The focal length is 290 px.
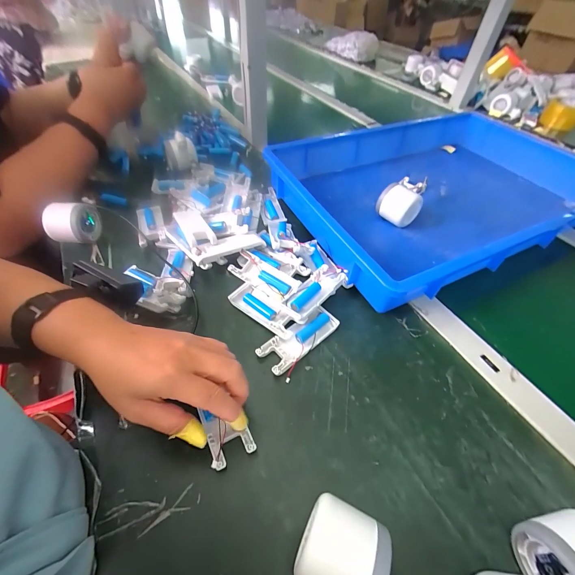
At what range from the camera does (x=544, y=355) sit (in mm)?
473

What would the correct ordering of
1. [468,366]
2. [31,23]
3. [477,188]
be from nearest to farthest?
1. [468,366]
2. [477,188]
3. [31,23]

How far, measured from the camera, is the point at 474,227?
0.505 metres

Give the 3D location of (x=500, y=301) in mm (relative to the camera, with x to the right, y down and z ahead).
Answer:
(355, 23, 479)

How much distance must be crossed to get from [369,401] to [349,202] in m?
0.358

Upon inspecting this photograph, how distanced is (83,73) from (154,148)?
0.655ft

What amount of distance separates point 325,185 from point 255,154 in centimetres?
19.7

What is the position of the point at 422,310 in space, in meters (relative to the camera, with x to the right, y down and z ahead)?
(0.183, 0.032, 0.389)

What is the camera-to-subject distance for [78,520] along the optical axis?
213 mm

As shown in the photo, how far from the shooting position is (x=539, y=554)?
0.218 metres

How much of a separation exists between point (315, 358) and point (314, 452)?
0.323ft

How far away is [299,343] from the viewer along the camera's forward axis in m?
0.348

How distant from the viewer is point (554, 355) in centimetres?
47.1

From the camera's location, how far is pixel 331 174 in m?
0.598

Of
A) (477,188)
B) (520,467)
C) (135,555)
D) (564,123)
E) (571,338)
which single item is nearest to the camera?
(135,555)

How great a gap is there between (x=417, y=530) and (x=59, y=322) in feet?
1.149

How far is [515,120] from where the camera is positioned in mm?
833

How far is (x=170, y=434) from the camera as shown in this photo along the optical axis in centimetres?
23.7

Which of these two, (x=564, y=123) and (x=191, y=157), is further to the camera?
(x=564, y=123)

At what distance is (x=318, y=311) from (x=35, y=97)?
2.700 feet

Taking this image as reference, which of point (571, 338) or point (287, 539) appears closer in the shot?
point (287, 539)

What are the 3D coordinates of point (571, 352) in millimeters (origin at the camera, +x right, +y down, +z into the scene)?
(463, 106, 467)

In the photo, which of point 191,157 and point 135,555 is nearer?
point 135,555
